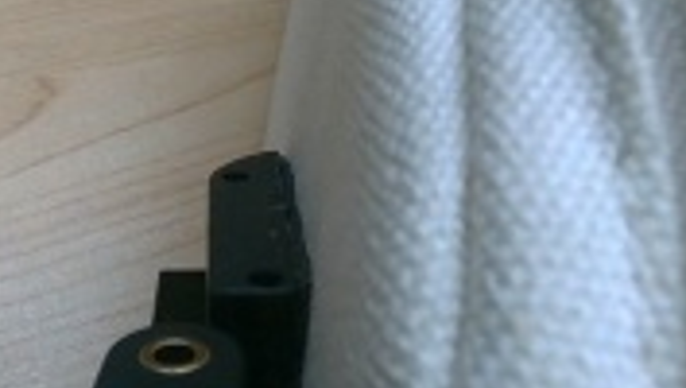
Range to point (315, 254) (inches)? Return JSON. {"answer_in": 3.5}
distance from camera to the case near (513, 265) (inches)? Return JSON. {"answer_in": 2.6}
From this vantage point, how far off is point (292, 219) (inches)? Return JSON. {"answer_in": 3.9}
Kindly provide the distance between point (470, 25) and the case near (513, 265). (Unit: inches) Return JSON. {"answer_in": 0.9}
